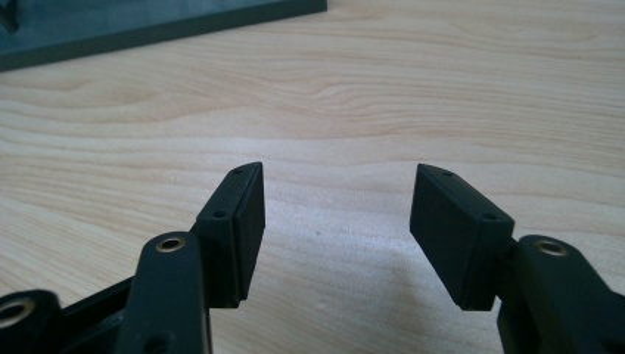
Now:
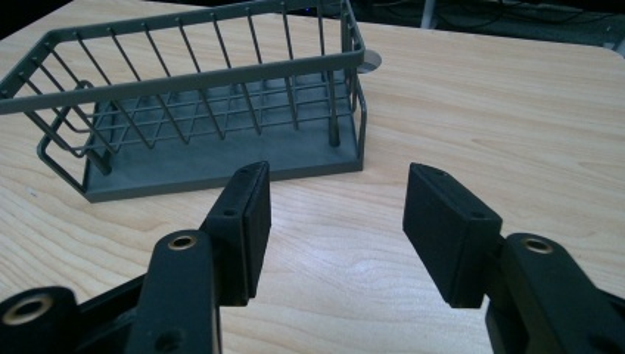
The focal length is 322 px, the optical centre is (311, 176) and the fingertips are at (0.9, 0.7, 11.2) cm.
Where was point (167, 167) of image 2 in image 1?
[90, 18]
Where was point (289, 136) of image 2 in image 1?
out of view
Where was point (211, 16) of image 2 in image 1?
out of view
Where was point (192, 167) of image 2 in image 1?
[123, 17]
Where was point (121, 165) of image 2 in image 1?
[31, 19]
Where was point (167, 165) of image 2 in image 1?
[90, 16]
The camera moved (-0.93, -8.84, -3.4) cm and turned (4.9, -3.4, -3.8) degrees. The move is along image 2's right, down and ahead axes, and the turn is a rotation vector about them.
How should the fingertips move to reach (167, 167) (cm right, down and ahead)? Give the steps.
In image 1: (90, 18)
Lens distortion: small
Corrected for the turn = (90, 18) rotated by (-4.9, 3.4, 3.8) degrees = (134, 43)
Shift in y = 43 − 167 = -124 px
Pixels from centre = 43 − 176 = -133 px
Depth = (focal length × move down − pixels from centre × move ahead) / shift = (322 × (-8.84) − (-133) × (-3.4)) / (-124) = (-2846.48 − 452.2) / (-124) = -3298.68 / (-124) = 26.6 cm
Right of the camera = (x − centre x) × depth / focal length = (167 − 311) × 26.6 / 322 = -11.9 cm
Down from the camera = (y − centre y) × depth / focal length = (167 − 176) × 26.6 / 322 = -0.7 cm
From the fingertips = (right, down, depth) − fingertips = (-11.9, -0.7, 26.6) − (0.9, 0.7, 11.2) = (-12.8, -1.4, 15.4) cm
Between the fingers? no
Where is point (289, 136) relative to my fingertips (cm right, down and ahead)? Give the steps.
In image 1: out of view, so can't triangulate
Estimated depth ≈ 26.5 cm
Right of the camera = (x − centre x) × depth / focal length = (289 − 311) × 26.5 / 322 = -1.8 cm
Down from the camera = (y − centre y) × depth / focal length = (136 − 176) × 26.5 / 322 = -3.3 cm
From the fingertips = (right, down, depth) − fingertips = (-1.8, -3.3, 26.5) − (0.9, 0.7, 11.2) = (-2.7, -4.0, 15.3) cm
Between the fingers? no
